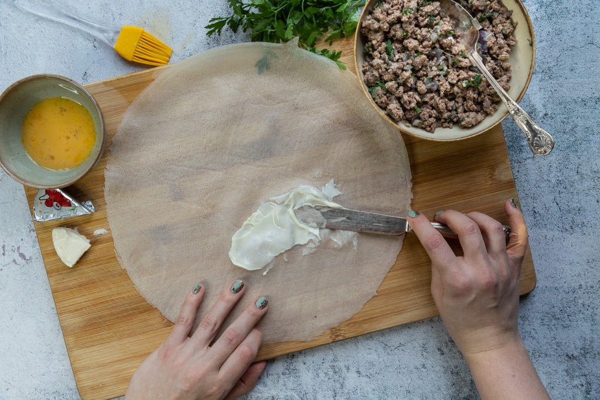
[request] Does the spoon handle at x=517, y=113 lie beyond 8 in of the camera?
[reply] yes
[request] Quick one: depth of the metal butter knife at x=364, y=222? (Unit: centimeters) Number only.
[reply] 51.9
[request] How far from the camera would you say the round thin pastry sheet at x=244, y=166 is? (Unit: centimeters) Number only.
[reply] 52.2
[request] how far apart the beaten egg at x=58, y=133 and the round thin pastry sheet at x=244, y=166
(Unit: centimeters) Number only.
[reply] 18.2
